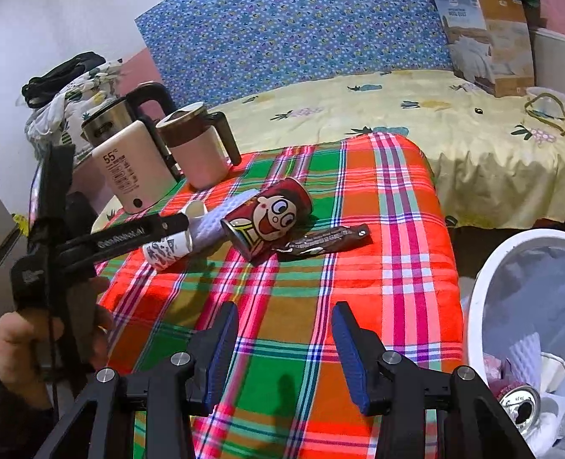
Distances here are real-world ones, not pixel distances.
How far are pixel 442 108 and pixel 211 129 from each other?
27.65 inches

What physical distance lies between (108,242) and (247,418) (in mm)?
153

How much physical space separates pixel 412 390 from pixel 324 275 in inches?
6.32

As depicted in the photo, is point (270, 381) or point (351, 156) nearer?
point (270, 381)

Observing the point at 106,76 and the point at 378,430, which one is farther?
the point at 106,76

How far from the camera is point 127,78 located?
3.637ft

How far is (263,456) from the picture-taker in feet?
0.386

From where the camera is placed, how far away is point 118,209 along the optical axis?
714mm

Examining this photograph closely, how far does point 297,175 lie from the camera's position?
36.0 centimetres

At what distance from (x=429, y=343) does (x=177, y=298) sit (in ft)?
0.772

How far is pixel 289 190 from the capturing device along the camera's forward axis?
254 mm

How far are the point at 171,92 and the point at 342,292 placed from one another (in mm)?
1655

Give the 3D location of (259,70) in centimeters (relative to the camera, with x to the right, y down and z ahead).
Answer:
(-12.5, -88.4, 123.8)

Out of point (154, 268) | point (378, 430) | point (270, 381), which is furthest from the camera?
point (154, 268)

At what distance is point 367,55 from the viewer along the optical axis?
1.087 meters

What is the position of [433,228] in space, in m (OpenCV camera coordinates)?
(0.146, -0.003, 0.220)

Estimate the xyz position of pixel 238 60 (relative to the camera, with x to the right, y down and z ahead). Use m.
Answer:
(-0.239, -0.946, 1.206)

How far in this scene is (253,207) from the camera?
0.802 ft

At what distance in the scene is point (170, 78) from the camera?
129.5 centimetres

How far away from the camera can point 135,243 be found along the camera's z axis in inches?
6.43

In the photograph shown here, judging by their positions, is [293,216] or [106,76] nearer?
[293,216]

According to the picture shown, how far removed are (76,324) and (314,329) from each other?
0.180 metres

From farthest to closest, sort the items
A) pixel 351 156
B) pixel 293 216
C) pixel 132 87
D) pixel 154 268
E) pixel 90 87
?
pixel 132 87 → pixel 90 87 → pixel 351 156 → pixel 154 268 → pixel 293 216
